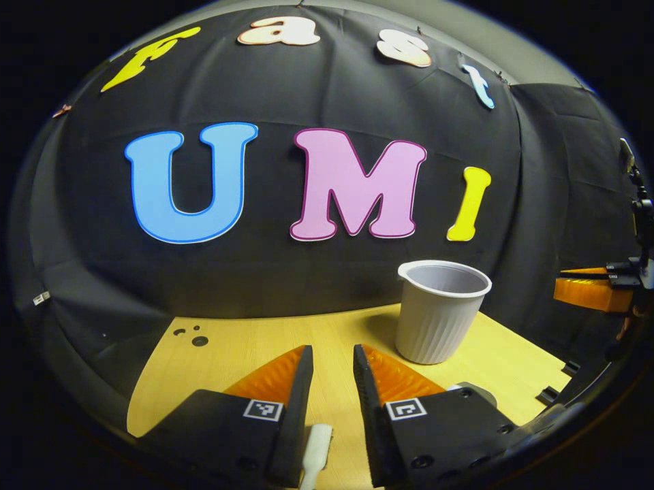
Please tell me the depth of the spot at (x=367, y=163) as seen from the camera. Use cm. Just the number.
39.3
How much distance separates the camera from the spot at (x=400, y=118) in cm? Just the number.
37.8
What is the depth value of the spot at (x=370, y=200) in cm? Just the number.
42.5
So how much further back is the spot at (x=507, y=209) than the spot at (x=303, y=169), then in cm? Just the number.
16.4
